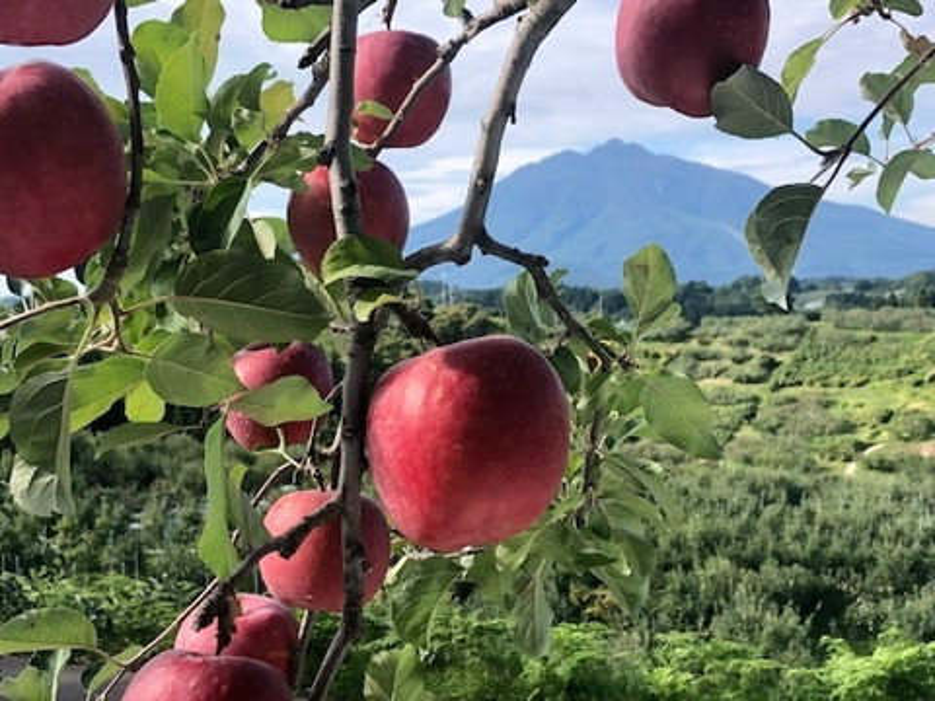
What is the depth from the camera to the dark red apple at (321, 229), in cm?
58.6
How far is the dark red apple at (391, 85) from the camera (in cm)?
70.0
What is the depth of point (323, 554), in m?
0.566
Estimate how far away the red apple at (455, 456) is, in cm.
43.1
